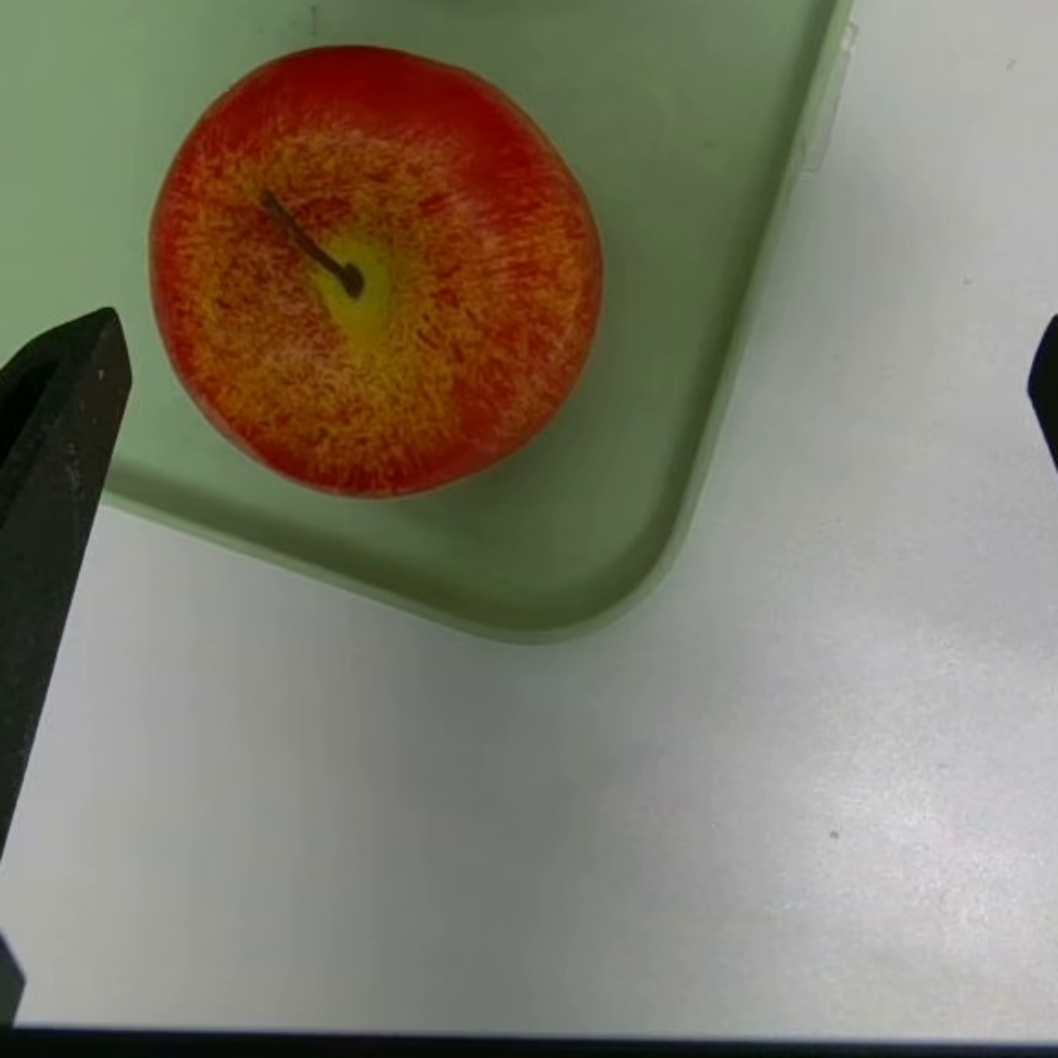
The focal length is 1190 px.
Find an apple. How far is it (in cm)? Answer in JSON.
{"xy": [377, 246], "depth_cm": 19.1}
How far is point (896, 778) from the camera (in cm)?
23.9
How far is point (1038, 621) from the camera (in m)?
0.23
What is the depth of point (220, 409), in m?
0.20
